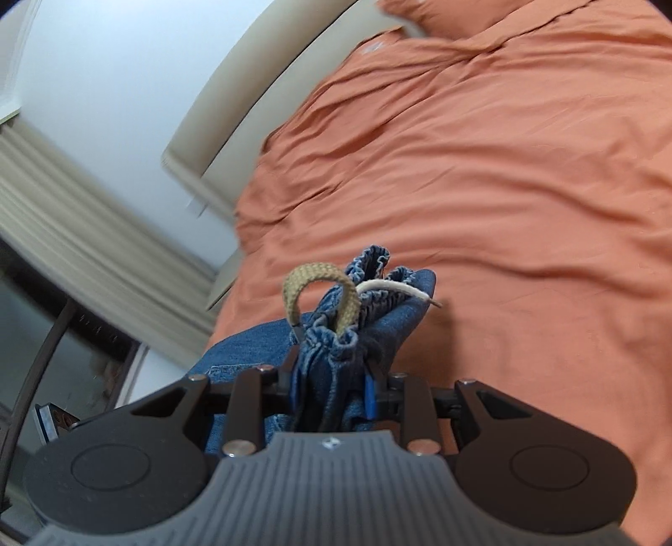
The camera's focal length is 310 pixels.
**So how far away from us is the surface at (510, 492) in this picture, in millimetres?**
39 mm.

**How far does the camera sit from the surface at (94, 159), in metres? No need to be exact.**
1.34 m.

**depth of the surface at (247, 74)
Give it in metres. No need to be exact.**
1.00 m.

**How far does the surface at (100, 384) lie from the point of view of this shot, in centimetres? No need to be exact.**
285 cm.

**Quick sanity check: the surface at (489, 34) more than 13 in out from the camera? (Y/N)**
Y.

